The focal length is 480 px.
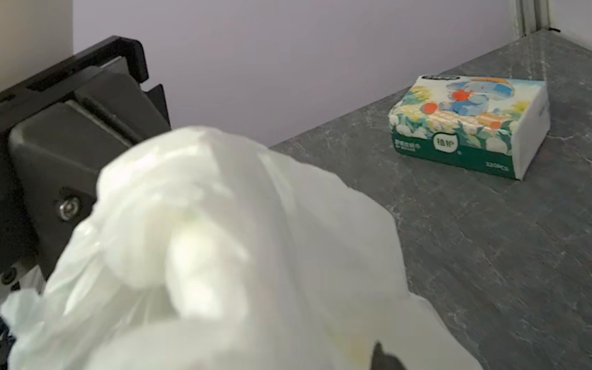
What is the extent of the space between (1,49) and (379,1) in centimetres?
58.7

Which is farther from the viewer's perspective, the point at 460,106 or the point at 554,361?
the point at 460,106

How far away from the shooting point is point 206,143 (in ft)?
0.34

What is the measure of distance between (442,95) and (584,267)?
0.21 metres

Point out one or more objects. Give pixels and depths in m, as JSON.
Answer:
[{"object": "printed tissue box", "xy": [471, 125], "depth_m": 0.491}]

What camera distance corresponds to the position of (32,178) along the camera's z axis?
142 millimetres

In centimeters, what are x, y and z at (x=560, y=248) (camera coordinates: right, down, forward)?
(22.1, 4.6, 43.2)

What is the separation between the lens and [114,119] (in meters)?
0.15

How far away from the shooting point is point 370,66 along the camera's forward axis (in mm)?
693

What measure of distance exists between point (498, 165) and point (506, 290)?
5.15 inches

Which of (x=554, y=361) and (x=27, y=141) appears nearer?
(x=27, y=141)

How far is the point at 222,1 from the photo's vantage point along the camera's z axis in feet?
1.98

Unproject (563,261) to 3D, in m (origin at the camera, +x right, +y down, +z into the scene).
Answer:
(0.217, 0.055, 0.421)

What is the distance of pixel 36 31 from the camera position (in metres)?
0.15

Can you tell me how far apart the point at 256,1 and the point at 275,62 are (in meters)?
0.09

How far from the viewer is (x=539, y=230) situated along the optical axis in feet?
1.48

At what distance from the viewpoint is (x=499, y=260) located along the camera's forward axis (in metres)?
0.44
